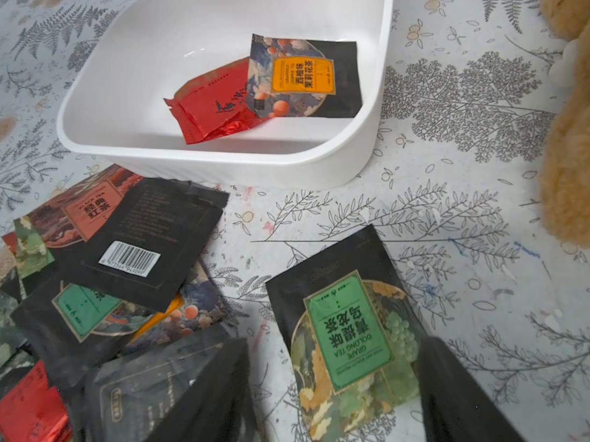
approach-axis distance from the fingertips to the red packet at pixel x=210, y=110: 187 millimetres
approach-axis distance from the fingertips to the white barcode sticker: 102 millimetres
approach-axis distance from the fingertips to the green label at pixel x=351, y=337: 59 millimetres
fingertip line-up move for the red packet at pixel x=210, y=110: Left: 101 millimetres / up: 17 millimetres
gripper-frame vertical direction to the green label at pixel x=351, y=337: Down
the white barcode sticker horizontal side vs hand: Left
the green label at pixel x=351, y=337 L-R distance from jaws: Right: 9 millimetres
